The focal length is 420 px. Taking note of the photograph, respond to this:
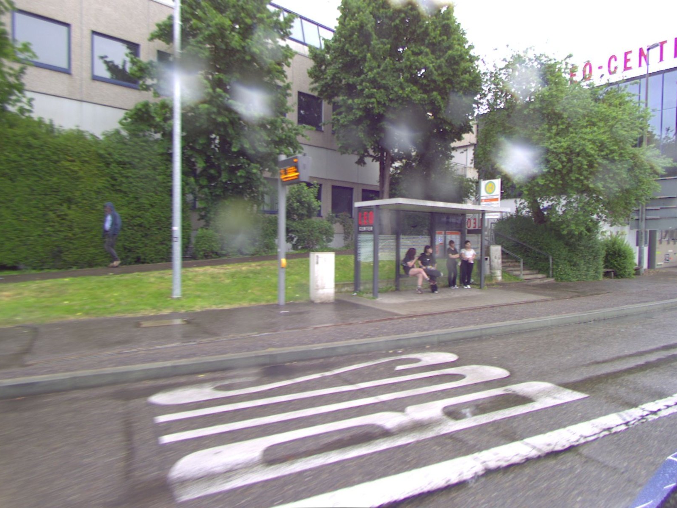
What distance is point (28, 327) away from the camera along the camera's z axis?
6936mm

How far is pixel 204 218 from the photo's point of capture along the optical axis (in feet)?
50.2

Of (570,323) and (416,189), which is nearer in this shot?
(570,323)

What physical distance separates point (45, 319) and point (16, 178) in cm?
619

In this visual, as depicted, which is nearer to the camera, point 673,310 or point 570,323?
point 570,323

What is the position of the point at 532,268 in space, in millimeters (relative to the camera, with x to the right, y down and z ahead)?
(7855, 562, 16920)

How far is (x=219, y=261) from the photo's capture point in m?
13.1

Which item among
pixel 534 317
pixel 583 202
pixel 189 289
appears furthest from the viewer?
pixel 583 202

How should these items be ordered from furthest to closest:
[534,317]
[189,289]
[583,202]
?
[583,202] → [189,289] → [534,317]

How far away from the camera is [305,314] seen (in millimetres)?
8301

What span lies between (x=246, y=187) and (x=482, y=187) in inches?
336

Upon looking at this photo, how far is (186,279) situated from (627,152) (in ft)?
50.1

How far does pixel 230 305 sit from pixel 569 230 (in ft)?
42.2

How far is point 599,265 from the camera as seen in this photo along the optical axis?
1844cm

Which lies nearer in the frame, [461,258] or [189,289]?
[189,289]

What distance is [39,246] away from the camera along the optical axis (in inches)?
462

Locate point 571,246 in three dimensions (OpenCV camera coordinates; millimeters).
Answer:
(9815, -299, 17532)

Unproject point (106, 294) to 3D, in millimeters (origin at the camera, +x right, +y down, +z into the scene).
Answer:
(-4988, 828, 9120)

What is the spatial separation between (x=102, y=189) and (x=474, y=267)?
38.6 feet

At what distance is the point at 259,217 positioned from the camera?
16.8 meters

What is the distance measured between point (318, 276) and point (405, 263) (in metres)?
3.29

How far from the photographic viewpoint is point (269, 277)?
1166 centimetres

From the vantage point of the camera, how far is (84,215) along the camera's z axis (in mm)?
12363
